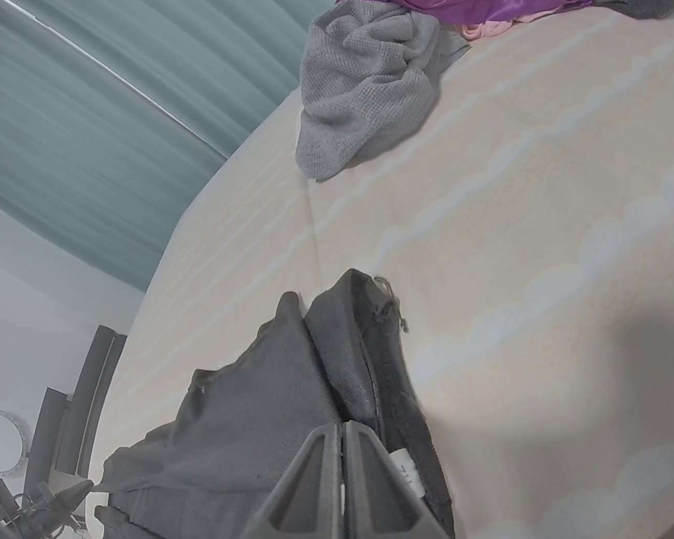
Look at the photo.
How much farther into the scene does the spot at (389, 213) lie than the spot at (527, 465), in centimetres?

11.3 cm.

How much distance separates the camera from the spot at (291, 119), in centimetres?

58.7 cm.

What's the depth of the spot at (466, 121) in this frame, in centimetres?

17.6 cm.

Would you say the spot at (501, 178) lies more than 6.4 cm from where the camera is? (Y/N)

Y.

